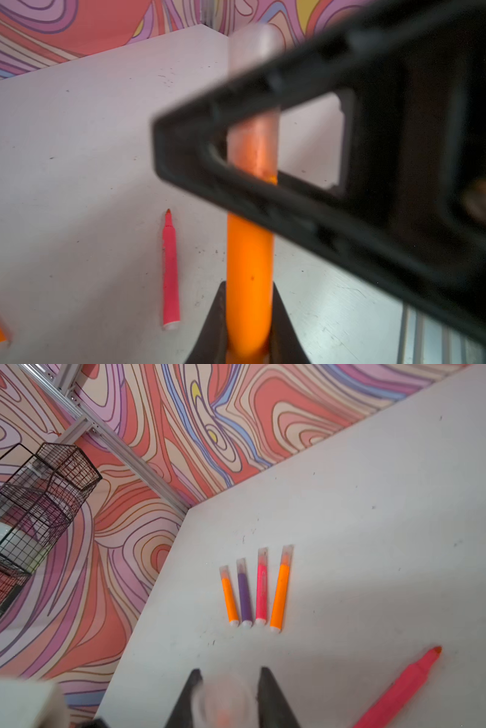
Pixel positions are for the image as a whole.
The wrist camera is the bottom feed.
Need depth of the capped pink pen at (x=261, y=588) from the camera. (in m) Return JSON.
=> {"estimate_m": 0.392}
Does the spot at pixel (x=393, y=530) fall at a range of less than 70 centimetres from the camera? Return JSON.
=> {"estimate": true}
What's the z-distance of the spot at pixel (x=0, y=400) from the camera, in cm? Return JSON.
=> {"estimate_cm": 52.9}
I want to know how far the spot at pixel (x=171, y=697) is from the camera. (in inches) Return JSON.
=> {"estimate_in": 15.6}
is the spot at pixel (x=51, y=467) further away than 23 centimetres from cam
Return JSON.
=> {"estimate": true}
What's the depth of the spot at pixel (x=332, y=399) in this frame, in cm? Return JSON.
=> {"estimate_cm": 50.7}
